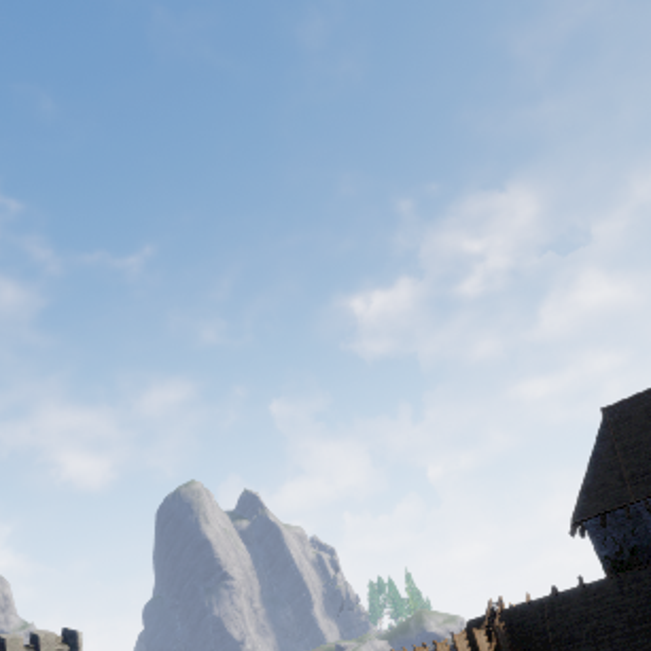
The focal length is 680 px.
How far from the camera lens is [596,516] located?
37.7m

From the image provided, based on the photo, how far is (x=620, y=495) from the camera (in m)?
37.5

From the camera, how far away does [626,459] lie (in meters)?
38.7

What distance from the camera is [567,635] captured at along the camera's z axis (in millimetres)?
35579

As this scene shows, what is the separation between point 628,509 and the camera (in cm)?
3700

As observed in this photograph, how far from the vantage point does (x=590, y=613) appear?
35.5 metres

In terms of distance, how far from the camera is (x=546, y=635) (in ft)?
119

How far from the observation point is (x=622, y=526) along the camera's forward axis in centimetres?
3737
